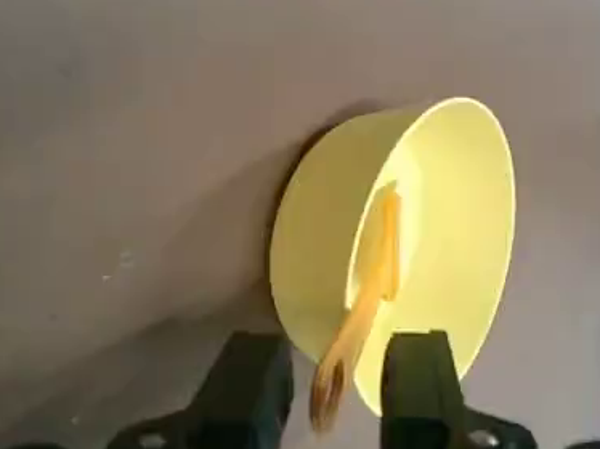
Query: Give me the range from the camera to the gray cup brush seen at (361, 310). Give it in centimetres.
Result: 18.7 cm
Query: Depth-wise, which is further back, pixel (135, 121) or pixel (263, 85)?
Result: pixel (263, 85)
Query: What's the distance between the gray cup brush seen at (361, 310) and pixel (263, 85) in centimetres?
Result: 7.8 cm
